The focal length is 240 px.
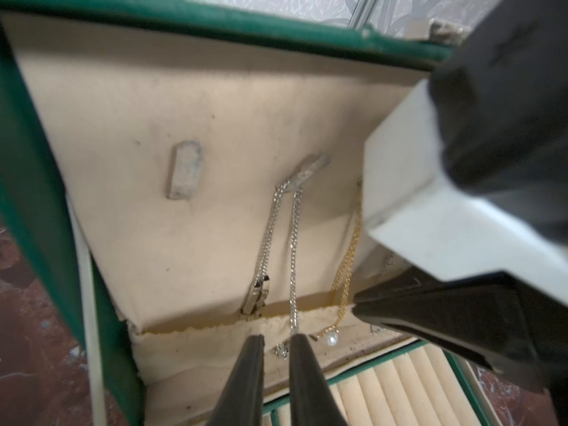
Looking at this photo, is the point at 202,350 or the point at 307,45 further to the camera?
the point at 202,350

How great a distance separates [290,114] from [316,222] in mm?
53

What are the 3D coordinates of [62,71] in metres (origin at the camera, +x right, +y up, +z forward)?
(-0.052, 0.031, 0.054)

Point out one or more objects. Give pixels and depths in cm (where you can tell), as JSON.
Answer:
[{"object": "gathered pocket", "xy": [216, 346], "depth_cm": 13.1}, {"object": "silver chain", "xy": [293, 257]}, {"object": "lid hook", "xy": [306, 173], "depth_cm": 9.6}]

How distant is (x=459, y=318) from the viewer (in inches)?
3.67

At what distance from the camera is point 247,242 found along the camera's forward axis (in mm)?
108

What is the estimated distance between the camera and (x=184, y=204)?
0.085 metres

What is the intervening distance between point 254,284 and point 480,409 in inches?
7.57

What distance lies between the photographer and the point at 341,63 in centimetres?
7.6

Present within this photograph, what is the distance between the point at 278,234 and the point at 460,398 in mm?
190

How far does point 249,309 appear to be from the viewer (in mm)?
130

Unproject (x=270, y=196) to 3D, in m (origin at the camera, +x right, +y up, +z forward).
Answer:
(-0.006, 0.006, 0.098)

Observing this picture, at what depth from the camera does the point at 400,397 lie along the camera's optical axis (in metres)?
0.170

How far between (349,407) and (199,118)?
0.182 meters

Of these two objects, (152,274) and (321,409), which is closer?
(321,409)

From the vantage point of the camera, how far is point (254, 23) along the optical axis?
5.4cm

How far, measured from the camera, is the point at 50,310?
175mm

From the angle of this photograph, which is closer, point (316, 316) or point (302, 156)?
point (302, 156)
